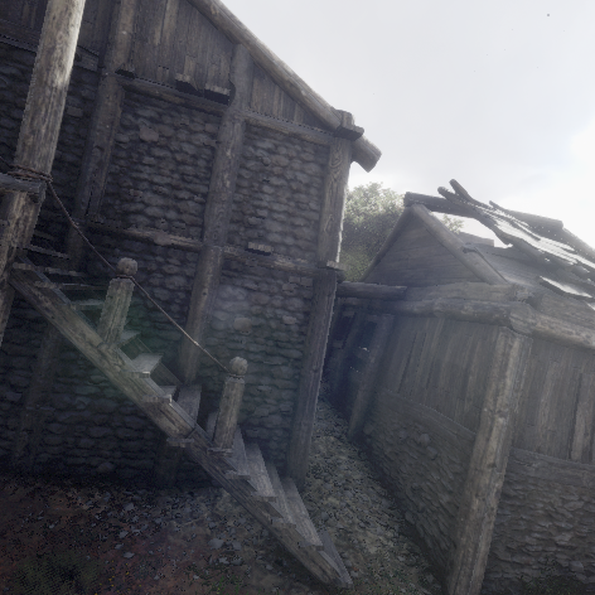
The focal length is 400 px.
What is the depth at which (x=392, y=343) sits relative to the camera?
11465 mm

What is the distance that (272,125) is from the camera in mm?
8388

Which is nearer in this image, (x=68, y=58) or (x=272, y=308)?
(x=68, y=58)

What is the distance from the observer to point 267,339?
8449 mm

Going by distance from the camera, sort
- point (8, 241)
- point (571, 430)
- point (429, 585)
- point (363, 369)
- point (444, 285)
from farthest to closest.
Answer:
point (363, 369)
point (444, 285)
point (571, 430)
point (429, 585)
point (8, 241)

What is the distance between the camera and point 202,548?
6713 mm

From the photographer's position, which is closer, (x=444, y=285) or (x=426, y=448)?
(x=426, y=448)

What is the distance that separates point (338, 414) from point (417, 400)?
4132 millimetres

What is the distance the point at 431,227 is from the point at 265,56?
5.82 meters

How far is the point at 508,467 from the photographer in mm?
7193

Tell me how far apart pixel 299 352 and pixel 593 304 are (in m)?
6.23

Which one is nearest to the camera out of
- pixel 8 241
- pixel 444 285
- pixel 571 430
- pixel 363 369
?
pixel 8 241

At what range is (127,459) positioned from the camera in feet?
25.6

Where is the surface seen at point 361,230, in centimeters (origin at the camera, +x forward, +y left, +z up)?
(1909, -304, 324)

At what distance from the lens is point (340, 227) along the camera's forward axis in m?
8.68

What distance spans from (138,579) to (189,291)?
15.2ft

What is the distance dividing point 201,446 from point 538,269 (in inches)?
331

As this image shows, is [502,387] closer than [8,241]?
No

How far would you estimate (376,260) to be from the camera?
1411 centimetres

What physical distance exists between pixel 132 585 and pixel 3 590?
5.09ft

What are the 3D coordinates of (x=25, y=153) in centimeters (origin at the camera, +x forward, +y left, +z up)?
(540, 366, 195)

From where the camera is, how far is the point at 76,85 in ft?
24.9

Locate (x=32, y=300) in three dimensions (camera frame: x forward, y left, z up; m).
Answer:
(5.48, 3.57, -0.03)
